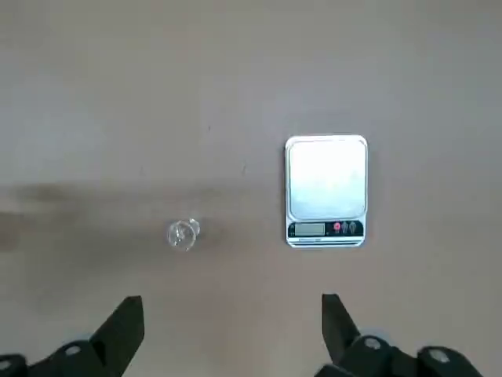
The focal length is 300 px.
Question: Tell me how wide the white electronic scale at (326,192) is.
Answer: Something like 14.6 centimeters.

